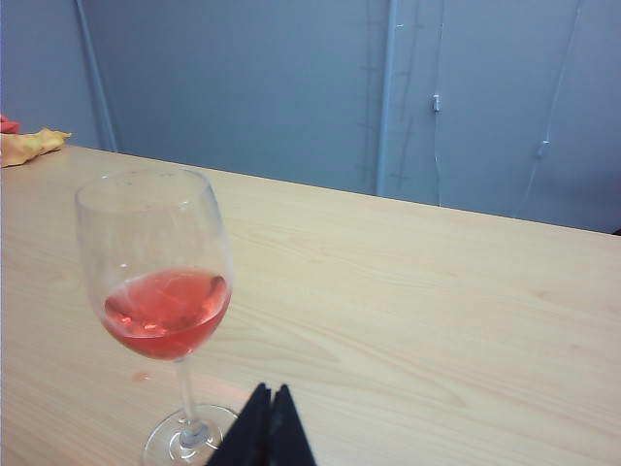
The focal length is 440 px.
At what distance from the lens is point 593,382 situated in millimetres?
372

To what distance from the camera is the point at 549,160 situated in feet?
5.171

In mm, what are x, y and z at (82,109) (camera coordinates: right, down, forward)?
(-1194, -627, 2272)

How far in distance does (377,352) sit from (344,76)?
5.069ft

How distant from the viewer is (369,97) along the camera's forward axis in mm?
1756

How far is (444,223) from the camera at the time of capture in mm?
630

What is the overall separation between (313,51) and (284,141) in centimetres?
41.0

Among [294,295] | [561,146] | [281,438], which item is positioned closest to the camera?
[281,438]

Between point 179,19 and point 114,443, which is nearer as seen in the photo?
point 114,443

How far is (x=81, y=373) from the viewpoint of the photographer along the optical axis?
0.384 metres

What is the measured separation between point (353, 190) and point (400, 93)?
0.465 meters

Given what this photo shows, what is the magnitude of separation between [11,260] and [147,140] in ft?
6.397

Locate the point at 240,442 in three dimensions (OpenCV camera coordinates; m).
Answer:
(-0.013, 0.036, 0.075)

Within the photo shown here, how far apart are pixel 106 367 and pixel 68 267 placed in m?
0.202

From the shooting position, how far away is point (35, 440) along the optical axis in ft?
1.065

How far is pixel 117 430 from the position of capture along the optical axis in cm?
33.3

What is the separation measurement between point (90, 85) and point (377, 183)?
5.163 feet

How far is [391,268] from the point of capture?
52.9cm

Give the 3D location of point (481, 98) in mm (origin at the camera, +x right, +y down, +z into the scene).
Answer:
(594, -477, 1590)

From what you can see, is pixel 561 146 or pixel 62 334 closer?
pixel 62 334

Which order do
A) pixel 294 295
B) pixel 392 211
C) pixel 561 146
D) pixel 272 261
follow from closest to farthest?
pixel 294 295, pixel 272 261, pixel 392 211, pixel 561 146

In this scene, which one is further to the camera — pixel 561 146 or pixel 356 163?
pixel 356 163

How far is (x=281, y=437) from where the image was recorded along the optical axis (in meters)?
0.078
